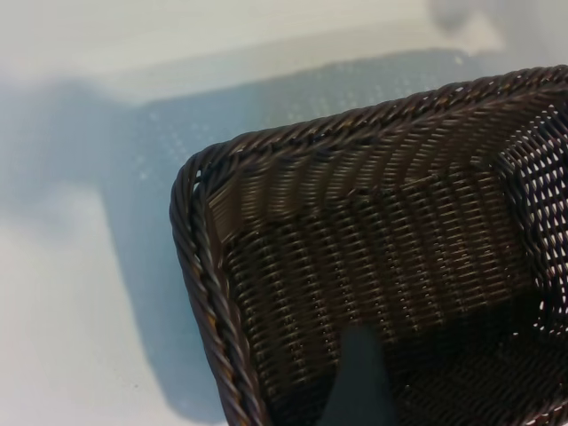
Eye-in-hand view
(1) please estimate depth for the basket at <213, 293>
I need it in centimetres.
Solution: 14.2 cm
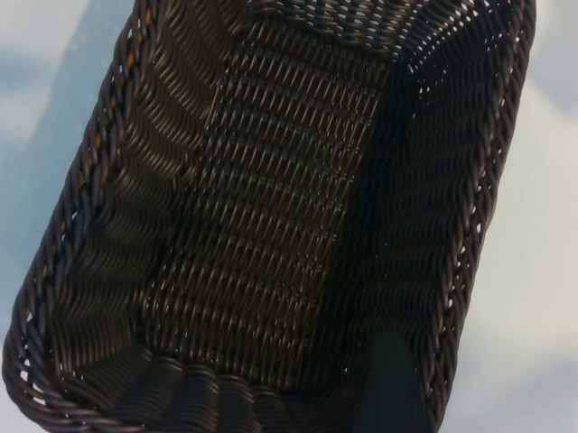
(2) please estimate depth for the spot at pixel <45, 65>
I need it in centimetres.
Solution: 27.9 cm
